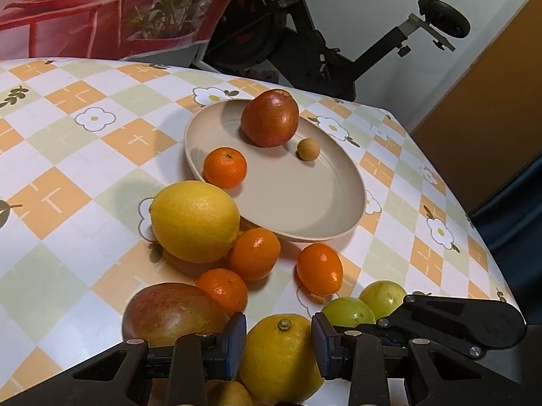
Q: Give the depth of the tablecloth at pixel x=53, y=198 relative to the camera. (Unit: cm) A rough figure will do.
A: 20 cm
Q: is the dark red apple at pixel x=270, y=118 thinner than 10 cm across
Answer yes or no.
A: Yes
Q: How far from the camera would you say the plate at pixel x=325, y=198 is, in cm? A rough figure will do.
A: 33 cm
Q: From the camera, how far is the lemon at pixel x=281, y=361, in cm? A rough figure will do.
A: 15 cm
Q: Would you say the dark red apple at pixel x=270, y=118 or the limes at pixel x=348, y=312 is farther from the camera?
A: The dark red apple
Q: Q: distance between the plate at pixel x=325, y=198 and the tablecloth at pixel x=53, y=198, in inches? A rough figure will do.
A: 10 in
